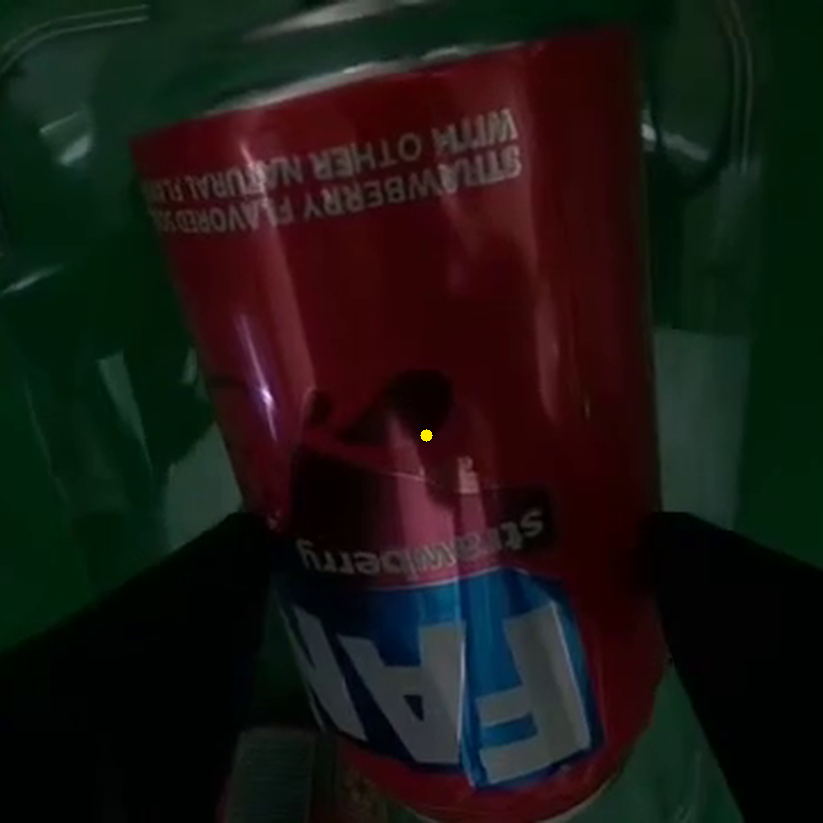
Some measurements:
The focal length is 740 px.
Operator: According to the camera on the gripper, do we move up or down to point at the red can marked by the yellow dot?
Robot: up
